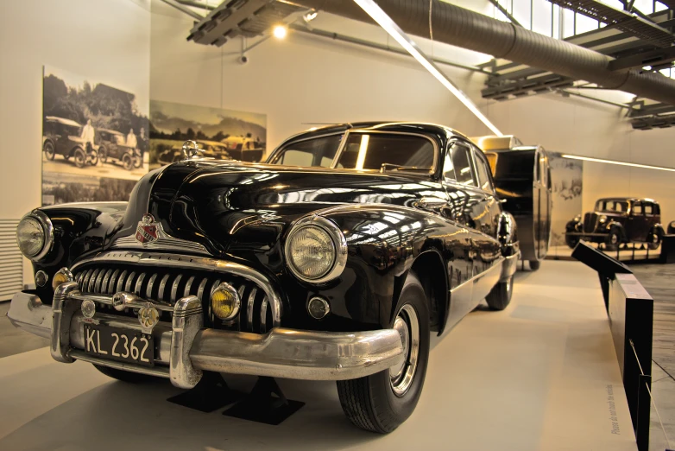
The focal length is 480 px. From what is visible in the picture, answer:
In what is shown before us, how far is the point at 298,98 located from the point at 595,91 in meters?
9.48

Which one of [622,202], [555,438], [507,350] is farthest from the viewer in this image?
[622,202]

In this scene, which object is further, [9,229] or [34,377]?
[9,229]

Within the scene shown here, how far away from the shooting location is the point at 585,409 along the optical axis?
7.68ft

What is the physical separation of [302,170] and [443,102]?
9.03m

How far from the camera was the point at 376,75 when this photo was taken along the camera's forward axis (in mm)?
9336

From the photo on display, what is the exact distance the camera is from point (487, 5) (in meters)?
9.75

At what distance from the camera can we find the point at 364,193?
235 cm

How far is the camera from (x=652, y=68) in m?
9.10

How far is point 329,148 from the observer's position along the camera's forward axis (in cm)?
331

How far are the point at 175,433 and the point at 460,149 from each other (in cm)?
260

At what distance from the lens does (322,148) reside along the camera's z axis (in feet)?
11.1

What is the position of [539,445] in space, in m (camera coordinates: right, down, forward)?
(0.83, 0.91, 1.97)

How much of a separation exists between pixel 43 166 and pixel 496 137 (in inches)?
241

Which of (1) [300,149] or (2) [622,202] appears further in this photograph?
(2) [622,202]

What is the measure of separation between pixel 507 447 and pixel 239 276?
4.21 feet

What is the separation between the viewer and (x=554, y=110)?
42.5ft

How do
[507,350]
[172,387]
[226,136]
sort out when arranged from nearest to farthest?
[172,387], [507,350], [226,136]

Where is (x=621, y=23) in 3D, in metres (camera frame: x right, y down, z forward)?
(4.34, -3.08, 7.30)

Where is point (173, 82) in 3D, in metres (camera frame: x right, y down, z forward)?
(-2.44, -2.13, 7.12)

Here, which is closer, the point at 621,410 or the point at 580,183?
the point at 621,410

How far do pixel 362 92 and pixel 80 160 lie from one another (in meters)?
5.23

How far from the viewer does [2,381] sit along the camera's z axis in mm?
2678
